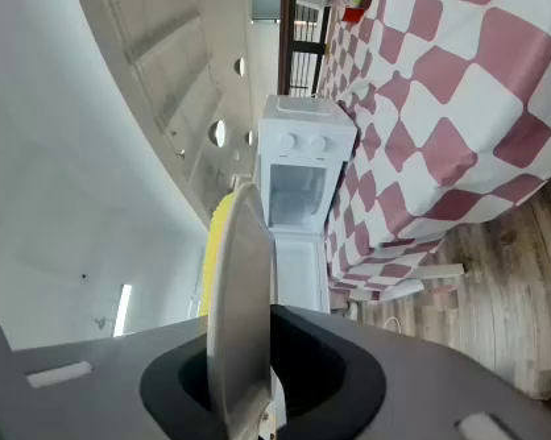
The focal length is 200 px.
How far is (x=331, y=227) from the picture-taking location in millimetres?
683

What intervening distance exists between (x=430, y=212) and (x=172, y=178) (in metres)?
2.243

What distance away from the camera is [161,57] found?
245.3 centimetres

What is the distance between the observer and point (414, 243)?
376mm

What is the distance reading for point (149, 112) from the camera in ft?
4.553

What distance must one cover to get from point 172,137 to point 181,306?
3031mm

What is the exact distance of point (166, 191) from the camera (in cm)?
220.7

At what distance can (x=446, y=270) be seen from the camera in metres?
0.868

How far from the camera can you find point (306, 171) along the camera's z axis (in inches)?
33.41

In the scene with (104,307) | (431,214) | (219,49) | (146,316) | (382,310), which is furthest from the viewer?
(219,49)

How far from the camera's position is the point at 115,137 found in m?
1.399

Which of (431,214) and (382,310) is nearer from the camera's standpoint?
(431,214)

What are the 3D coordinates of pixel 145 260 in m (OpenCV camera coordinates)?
(-2.286, 0.741, 3.138)

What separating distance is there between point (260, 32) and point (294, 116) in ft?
15.739

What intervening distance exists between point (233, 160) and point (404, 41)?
5.602 m

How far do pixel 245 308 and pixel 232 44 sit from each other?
5.378 metres

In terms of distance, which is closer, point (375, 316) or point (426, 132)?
point (426, 132)

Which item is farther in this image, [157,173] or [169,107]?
[169,107]

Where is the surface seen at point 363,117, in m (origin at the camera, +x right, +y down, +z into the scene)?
(0.213, -0.243, 0.423)

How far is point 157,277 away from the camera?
124.04 inches

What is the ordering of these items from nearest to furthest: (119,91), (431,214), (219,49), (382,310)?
(431,214) → (119,91) → (382,310) → (219,49)

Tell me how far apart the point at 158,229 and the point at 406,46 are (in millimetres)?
3850

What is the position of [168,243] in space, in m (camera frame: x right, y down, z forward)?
(-1.908, 0.431, 3.292)
